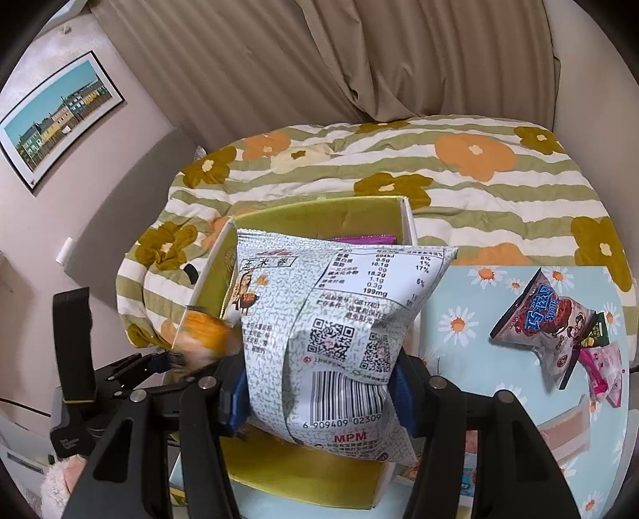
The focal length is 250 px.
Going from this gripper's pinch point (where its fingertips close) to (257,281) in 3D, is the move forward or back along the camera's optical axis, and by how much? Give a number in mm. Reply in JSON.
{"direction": "back", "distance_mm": 30}

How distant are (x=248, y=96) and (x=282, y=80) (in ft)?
0.683

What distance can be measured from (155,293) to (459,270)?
3.053ft

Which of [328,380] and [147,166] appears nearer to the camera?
[328,380]

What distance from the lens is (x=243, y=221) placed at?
337mm

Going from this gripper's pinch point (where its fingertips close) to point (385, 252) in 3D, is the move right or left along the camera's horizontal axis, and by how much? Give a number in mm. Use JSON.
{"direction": "right", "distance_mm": 24}

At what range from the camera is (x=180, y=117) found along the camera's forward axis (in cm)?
109.4

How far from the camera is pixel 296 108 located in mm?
1050

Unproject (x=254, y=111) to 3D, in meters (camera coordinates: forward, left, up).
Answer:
(1.080, 0.348, 0.864)

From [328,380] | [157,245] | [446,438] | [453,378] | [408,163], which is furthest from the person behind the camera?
[157,245]

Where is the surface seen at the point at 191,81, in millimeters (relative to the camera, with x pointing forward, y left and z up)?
(905, 703, 1056)

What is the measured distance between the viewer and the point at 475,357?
0.239 meters

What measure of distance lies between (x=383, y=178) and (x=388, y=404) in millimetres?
740

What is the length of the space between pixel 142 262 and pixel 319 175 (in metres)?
0.757

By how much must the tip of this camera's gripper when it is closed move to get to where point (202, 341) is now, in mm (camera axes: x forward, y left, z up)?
(43, 93, -18)

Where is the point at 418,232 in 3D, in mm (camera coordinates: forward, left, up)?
(563, -244, 99)

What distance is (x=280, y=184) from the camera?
885 millimetres

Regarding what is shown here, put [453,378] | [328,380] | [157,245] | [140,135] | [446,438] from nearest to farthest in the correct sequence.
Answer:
1. [446,438]
2. [328,380]
3. [453,378]
4. [157,245]
5. [140,135]

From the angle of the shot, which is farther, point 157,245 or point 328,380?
point 157,245

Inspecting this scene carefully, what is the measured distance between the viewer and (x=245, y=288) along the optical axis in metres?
0.100

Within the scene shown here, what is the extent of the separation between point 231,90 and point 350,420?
143.3 centimetres

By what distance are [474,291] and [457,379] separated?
120 mm

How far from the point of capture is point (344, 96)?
945 millimetres

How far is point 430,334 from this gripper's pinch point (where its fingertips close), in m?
0.206

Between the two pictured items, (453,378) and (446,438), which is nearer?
(446,438)

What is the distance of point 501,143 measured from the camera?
59.3cm

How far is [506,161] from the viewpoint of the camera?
567mm
